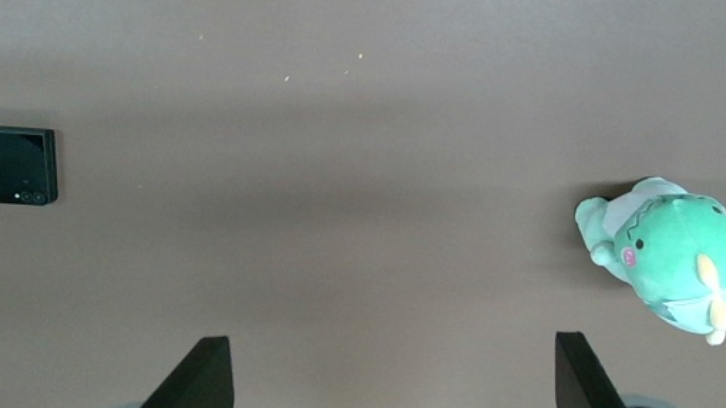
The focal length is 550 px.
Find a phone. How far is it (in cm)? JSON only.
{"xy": [17, 165], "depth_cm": 58.7}
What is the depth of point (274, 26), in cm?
56.6
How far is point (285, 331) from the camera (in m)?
0.630
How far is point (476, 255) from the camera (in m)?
0.606
